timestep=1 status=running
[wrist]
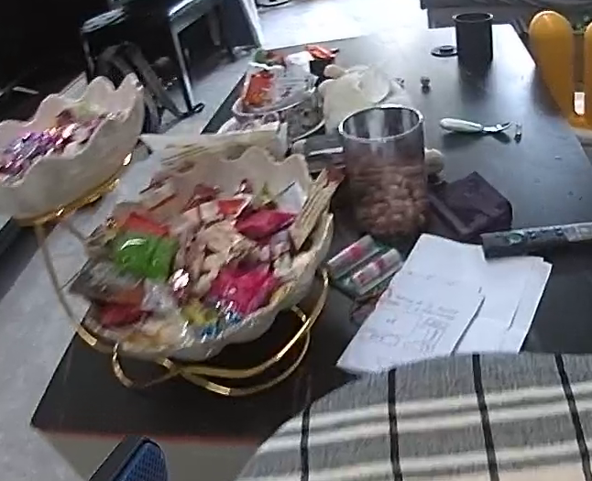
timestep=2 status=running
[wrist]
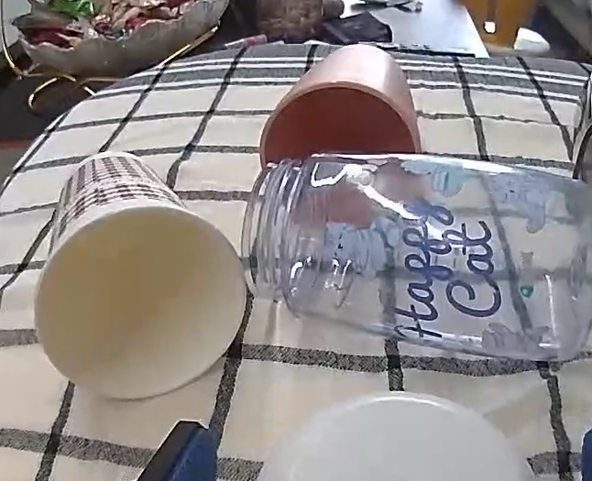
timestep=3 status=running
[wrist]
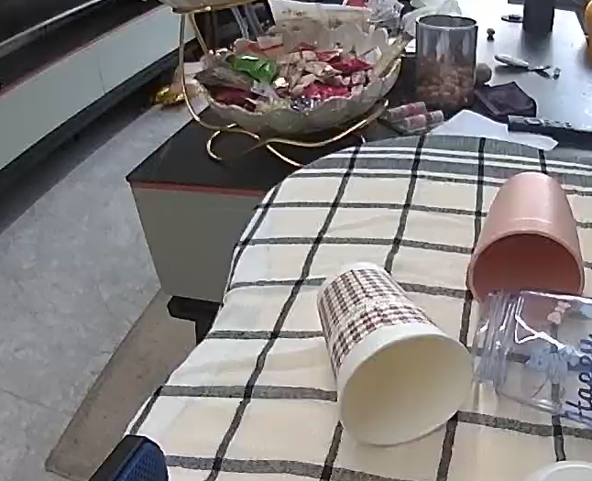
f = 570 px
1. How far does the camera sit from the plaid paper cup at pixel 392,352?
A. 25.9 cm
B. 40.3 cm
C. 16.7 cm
A.
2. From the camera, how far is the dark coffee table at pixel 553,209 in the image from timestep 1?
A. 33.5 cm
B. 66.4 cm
B.
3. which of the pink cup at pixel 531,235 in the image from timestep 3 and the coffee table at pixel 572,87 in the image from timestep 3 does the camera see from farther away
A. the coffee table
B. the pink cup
A.
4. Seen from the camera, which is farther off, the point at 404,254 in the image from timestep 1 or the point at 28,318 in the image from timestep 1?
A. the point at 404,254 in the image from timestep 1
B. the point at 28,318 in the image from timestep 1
B.
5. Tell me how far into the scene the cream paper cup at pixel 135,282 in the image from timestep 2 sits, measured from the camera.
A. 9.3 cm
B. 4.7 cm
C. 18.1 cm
C.
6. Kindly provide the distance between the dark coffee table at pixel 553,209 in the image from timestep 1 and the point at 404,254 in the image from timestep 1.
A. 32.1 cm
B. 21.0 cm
B.
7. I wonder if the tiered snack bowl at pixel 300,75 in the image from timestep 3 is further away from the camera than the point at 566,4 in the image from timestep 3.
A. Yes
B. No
B.
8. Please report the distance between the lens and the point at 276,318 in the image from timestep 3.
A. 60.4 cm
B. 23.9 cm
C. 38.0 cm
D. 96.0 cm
C.
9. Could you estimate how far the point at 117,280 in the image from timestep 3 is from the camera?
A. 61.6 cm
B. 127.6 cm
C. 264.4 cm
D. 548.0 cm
B.
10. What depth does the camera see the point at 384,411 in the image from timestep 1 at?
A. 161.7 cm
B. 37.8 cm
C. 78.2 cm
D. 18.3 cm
B.
